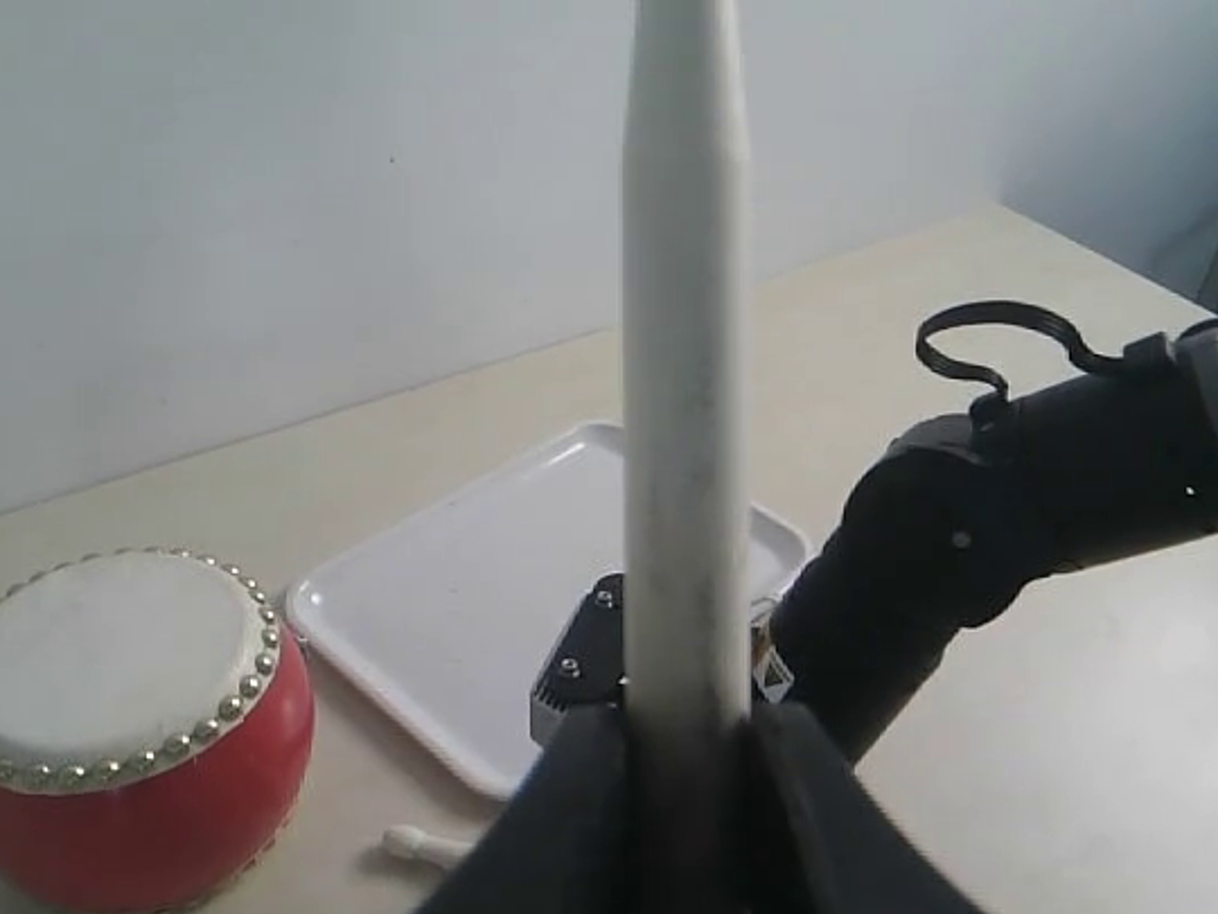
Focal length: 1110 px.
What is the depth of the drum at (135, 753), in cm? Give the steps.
Actual size ≈ 14.5 cm
Edges: (135, 551), (135, 912)
Apparent size = 912 − 551 = 361 px
Depth = focal length × actual size ÷ apparent size = 1110 × 14.5 ÷ 361 = 44.6 cm
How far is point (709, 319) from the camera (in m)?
0.103
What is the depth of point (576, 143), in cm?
73.8
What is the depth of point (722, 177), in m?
0.102
